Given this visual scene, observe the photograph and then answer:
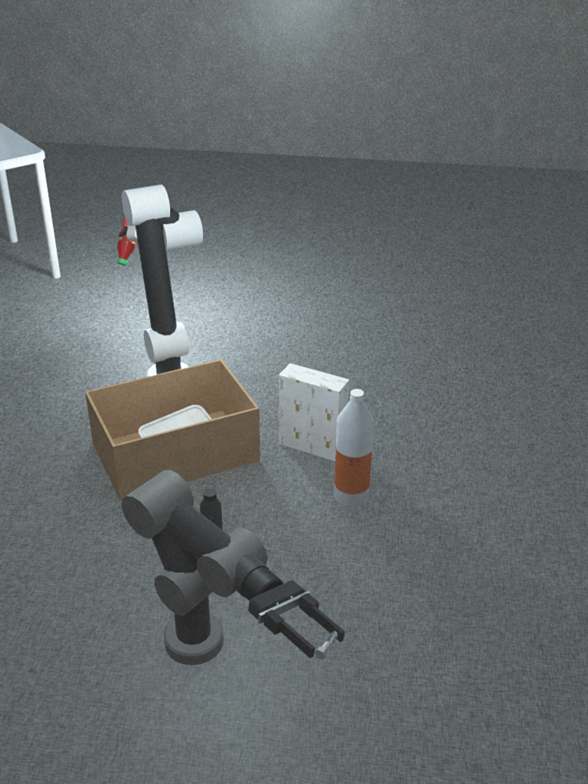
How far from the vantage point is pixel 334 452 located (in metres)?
2.366

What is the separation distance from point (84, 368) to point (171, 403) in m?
0.421

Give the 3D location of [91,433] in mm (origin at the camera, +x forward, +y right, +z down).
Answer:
(2417, -542, 112)

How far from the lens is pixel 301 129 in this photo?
4268 mm

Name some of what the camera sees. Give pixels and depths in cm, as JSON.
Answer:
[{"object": "bottle", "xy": [354, 452], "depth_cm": 213.7}]

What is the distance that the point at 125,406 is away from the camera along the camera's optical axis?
2.415 metres

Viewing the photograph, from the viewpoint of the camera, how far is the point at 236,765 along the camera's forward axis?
5.391 feet

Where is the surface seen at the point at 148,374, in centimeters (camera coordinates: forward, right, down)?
(266.4, -42.8, -5.3)

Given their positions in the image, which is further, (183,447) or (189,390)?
(189,390)

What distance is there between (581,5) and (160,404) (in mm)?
2664

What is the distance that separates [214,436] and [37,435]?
542mm

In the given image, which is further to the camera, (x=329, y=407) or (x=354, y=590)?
(x=329, y=407)

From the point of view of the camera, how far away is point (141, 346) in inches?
112.64

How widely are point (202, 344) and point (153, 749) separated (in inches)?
57.34

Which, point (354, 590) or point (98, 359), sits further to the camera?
point (98, 359)

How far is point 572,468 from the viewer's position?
2365mm

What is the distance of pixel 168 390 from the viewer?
2449 millimetres

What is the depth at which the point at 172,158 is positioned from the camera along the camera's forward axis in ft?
14.075
